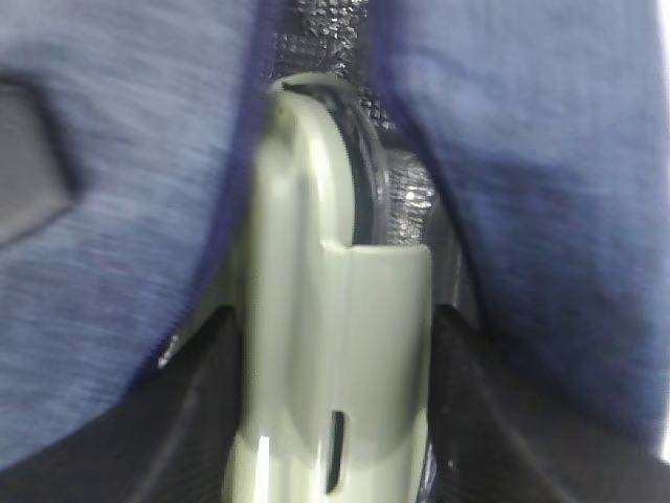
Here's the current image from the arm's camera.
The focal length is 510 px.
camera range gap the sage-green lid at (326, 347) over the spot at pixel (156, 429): 2.1 centimetres
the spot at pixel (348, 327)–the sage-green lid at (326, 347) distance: 0.6 centimetres
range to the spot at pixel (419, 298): 9.7 centimetres
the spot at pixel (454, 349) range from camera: 9.5 centimetres
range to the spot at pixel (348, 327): 9.1 centimetres
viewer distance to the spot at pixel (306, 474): 9.9 centimetres
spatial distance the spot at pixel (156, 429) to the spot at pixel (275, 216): 4.1 centimetres
